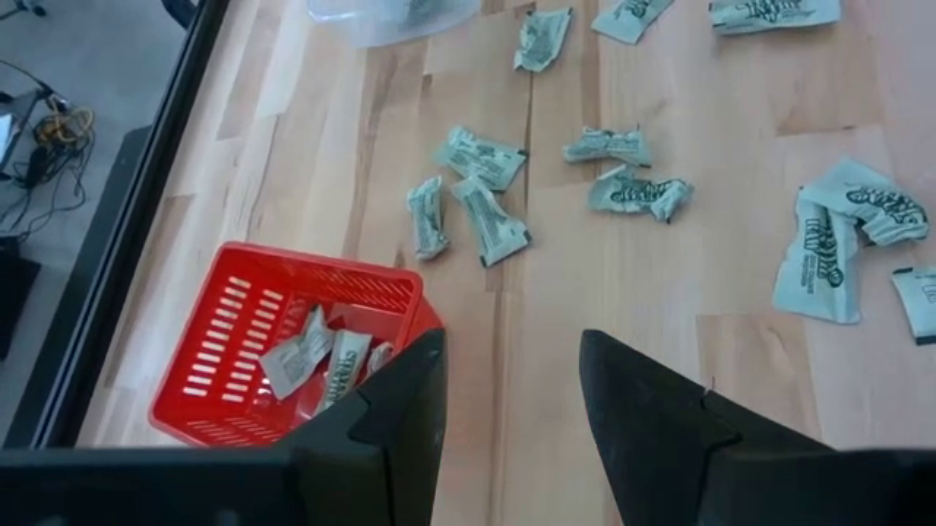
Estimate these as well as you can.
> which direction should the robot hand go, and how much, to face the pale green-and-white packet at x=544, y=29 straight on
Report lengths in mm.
Right 38 mm; up 98 mm
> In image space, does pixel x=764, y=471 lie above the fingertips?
No
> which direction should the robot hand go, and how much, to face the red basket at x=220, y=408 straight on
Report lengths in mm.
Left 168 mm; down 127 mm
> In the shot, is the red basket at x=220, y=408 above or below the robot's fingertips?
Below
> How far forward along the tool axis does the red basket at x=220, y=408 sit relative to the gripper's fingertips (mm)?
148 mm
